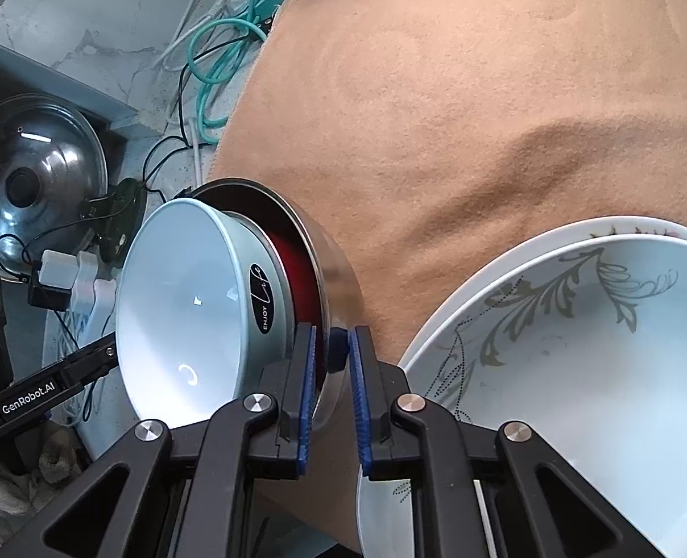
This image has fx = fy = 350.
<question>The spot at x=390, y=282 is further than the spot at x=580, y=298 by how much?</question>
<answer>0.077 m</answer>
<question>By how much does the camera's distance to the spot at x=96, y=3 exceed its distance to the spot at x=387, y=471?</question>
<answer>0.193 m</answer>
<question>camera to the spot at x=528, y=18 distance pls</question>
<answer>0.152 m</answer>
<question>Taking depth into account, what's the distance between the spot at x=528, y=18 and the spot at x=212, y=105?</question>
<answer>0.352 m</answer>
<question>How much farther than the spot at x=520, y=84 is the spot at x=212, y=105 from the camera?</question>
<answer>0.209 m</answer>
